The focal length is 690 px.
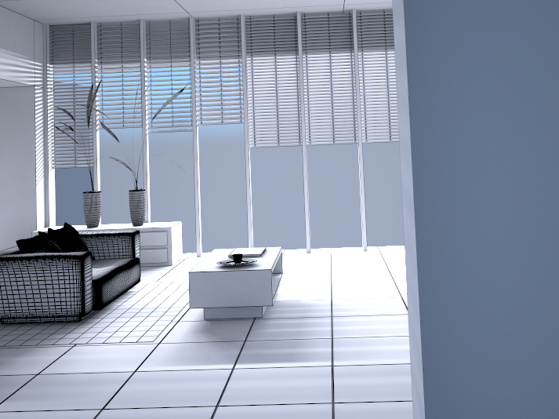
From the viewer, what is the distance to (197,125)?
881cm

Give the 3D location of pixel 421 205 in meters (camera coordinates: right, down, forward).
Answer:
(0.51, -0.02, 2.52)

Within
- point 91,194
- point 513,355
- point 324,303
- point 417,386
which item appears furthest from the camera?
point 91,194

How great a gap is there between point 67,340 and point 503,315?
3608mm

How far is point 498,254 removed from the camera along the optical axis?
2520 millimetres

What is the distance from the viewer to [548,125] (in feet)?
8.08

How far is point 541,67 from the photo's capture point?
2.45 metres

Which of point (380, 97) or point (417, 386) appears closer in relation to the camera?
point (417, 386)

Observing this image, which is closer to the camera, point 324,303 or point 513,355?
point 513,355

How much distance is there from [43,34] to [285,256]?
422 centimetres

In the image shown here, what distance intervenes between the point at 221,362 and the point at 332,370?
73 centimetres

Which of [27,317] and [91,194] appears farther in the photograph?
[91,194]

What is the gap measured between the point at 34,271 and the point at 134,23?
4.47 m

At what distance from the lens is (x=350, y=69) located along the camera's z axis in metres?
8.70

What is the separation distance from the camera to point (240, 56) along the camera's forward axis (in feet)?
28.8

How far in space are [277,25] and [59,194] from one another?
1269 centimetres

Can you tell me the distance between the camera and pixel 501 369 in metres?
2.56

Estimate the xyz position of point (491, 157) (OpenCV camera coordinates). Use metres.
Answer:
(0.77, -0.19, 2.49)

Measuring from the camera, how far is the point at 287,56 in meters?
8.72

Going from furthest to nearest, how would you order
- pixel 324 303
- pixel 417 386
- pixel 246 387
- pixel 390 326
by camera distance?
pixel 324 303 > pixel 390 326 > pixel 246 387 > pixel 417 386

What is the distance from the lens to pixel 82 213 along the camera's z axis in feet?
68.6

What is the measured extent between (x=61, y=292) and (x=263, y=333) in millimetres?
1676

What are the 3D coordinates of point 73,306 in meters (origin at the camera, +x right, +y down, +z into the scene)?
(-1.61, 0.74, 5.65)
